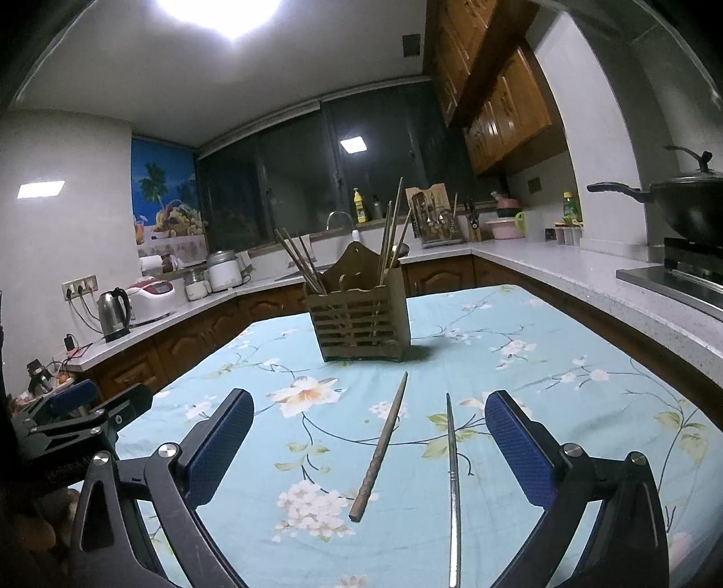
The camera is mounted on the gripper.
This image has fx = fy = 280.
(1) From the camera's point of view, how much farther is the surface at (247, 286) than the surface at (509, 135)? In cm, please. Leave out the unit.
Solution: 77.5
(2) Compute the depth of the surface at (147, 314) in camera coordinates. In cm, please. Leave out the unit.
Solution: 108.8
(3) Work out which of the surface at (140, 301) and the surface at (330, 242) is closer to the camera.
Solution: surface at (140, 301)
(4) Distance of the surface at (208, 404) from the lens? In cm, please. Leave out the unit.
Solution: 36.6
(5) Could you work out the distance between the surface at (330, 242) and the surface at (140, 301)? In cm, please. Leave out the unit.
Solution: 137.5
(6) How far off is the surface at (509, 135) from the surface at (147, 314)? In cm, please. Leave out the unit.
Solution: 198.3
